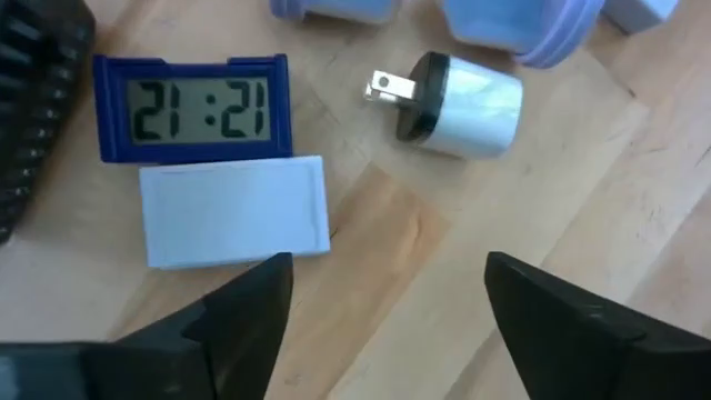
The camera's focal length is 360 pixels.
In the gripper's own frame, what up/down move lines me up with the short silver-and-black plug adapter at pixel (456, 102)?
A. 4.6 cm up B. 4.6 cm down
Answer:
A.
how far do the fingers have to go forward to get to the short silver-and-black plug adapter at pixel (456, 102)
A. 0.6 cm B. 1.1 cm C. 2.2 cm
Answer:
C.
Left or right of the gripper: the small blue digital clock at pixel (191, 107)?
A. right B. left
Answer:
B.
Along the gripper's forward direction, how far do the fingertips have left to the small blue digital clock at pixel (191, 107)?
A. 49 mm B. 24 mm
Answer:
B.
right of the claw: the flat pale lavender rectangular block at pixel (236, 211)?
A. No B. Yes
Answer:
A.
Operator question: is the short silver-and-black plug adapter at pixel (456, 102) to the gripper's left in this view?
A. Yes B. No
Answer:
B.
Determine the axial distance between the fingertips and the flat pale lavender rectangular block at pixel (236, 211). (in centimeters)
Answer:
1.6 cm
